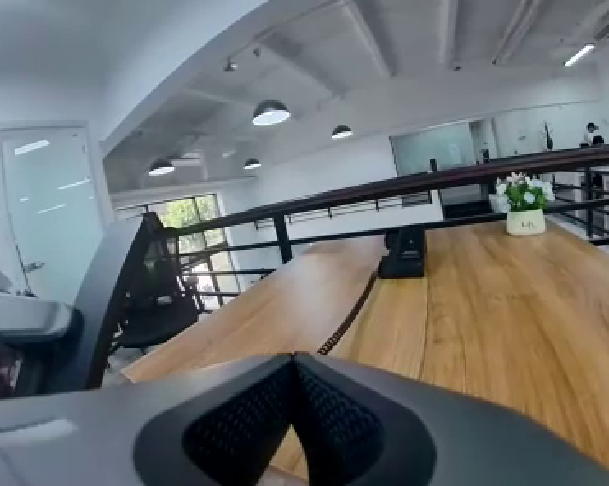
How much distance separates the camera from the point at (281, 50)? Around 3.47 meters.
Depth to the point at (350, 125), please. 5.76 meters.
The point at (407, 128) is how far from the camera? 5.32 meters from the camera.
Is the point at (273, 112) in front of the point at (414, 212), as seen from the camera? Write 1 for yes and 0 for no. 1
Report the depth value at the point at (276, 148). The camera is 6.46 meters from the point at (276, 148).
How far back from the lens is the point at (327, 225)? Around 6.40 meters.
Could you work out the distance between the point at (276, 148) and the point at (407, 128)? Estimated: 3.40 meters.
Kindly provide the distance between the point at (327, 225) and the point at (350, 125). It's about 2.60 meters.
